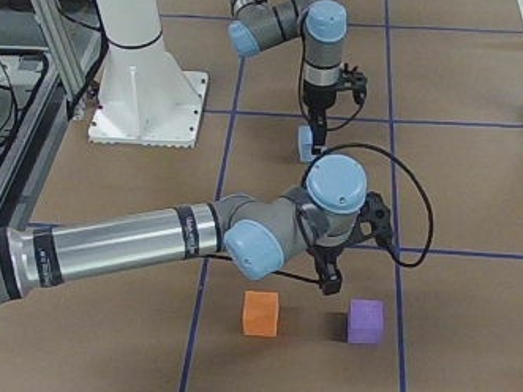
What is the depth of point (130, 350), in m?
1.095
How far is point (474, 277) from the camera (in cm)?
119.3
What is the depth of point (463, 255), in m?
1.225
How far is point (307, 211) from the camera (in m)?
0.730
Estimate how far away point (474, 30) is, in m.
1.681
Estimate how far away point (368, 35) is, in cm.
166.5
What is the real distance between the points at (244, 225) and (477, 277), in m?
0.647
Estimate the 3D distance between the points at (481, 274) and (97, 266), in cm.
77.5
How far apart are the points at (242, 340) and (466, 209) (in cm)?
58.3
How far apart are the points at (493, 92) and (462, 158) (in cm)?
26.4
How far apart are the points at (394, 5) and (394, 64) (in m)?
0.296
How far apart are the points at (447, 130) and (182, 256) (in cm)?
88.6
